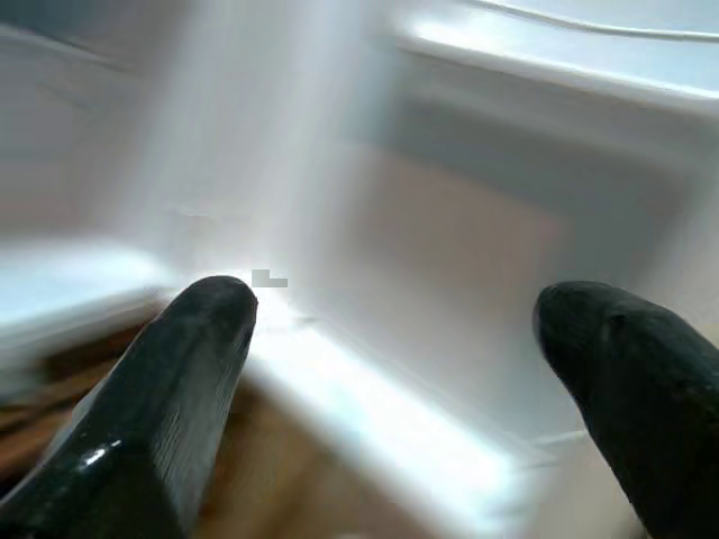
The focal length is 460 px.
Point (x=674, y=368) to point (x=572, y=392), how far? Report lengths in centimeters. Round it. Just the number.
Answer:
3
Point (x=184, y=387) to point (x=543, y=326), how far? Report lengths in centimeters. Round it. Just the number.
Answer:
7
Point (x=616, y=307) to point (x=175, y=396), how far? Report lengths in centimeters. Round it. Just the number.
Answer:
7
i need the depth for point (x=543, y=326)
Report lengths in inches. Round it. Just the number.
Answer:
4
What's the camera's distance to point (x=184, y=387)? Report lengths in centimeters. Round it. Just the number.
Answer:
6
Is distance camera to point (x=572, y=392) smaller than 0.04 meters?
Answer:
nope
